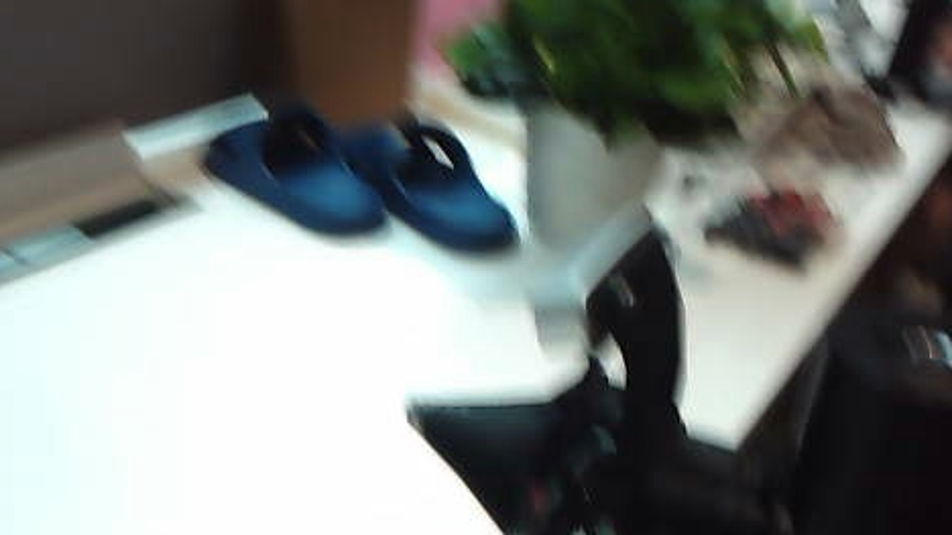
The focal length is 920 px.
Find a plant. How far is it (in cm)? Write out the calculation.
Position in the image: (641, 33)
Edges: (464, 35), (818, 35)
Span in the image = 818 - 464 = 354 px
Real span ~ 29.8 cm
Depth = focal length * real span / span in the image = 920 * 29.8 / 354 = 77.4 cm
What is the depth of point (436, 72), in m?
1.185
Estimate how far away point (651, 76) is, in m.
0.753
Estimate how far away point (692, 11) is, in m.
0.745
